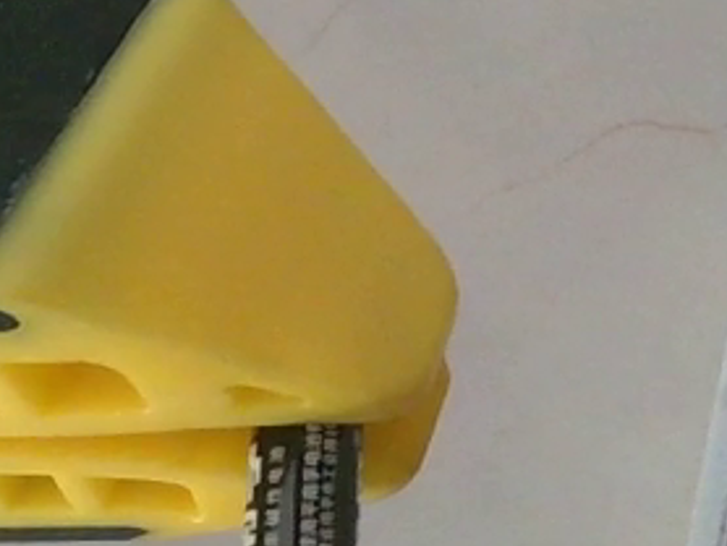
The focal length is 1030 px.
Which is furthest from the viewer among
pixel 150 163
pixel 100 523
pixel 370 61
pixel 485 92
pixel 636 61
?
pixel 370 61

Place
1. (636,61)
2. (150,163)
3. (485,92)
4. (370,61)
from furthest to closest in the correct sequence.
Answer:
(370,61), (485,92), (636,61), (150,163)

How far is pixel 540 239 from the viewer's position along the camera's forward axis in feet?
1.296

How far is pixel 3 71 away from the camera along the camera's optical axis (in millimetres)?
81

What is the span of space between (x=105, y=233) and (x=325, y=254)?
19 mm

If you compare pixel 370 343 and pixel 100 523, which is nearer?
pixel 370 343

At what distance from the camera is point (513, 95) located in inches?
17.50

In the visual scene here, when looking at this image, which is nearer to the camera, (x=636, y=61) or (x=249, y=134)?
(x=249, y=134)

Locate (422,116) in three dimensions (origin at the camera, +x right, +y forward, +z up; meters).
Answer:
(0.027, 0.474, 0.071)

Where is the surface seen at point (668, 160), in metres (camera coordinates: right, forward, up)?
(0.110, 0.377, 0.040)

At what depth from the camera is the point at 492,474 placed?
0.354 meters

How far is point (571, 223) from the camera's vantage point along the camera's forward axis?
389 millimetres

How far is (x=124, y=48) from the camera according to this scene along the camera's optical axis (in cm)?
8.2

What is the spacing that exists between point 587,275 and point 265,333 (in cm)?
30.5

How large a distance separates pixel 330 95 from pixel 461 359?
193mm

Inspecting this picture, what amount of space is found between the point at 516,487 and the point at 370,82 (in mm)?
240

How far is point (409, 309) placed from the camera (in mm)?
90

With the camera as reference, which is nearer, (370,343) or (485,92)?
(370,343)

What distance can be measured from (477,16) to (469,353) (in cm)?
18.1

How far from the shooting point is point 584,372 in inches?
13.89

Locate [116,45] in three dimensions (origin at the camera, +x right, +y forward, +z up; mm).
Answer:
(-20, 82, 18)

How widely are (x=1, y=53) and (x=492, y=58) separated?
1.314 ft

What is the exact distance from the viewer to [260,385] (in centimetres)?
8.0
